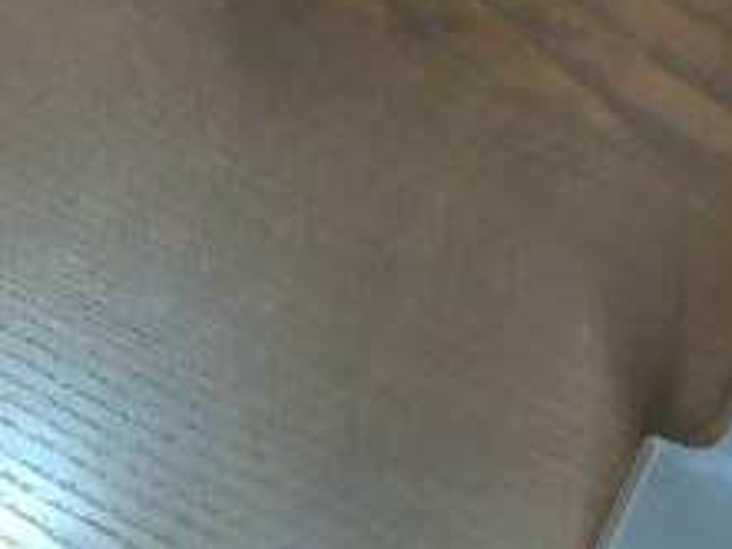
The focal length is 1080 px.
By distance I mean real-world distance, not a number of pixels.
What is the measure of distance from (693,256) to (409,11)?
0.350ft

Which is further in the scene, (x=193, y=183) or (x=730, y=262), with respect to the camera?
(x=730, y=262)

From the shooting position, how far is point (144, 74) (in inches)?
11.51

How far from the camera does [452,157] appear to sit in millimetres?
307

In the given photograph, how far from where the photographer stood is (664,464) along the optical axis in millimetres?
318

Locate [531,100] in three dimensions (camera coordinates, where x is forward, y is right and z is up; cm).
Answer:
(30.9, 4.5, 4.9)

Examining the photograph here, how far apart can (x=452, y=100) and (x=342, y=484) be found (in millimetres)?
113

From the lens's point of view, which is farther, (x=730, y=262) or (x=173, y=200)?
(x=730, y=262)

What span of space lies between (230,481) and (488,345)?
3.28 inches

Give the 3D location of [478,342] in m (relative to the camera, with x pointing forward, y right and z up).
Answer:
(0.314, 0.031, -0.019)

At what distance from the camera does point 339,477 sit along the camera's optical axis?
0.313 meters

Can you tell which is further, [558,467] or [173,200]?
[558,467]

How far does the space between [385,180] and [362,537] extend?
10.3 centimetres

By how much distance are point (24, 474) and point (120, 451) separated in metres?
0.028

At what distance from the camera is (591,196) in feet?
1.031

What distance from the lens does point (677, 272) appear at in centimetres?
32.0

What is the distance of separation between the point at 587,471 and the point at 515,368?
3.7 cm

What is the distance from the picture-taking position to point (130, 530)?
12.03 inches

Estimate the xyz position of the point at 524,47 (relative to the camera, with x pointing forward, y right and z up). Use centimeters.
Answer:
(30.7, 4.3, 6.3)

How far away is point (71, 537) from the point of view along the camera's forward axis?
0.303 m

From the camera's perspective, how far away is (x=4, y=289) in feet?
0.962
